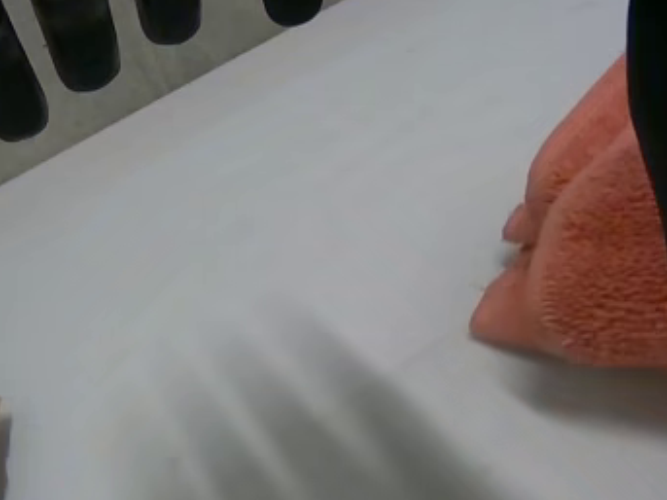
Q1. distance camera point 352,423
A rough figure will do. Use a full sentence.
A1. In camera coordinates, point 352,423 has a depth of 10 inches.

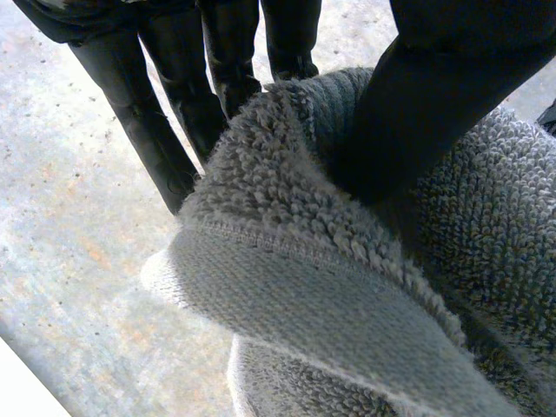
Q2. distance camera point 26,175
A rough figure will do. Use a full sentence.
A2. In camera coordinates, point 26,175 has a depth of 27 inches.

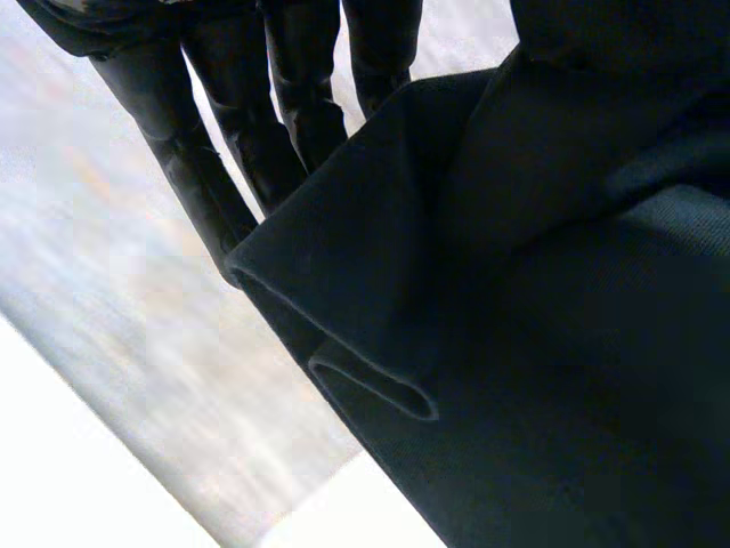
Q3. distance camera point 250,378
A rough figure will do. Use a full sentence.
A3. In camera coordinates, point 250,378 has a depth of 27 inches.

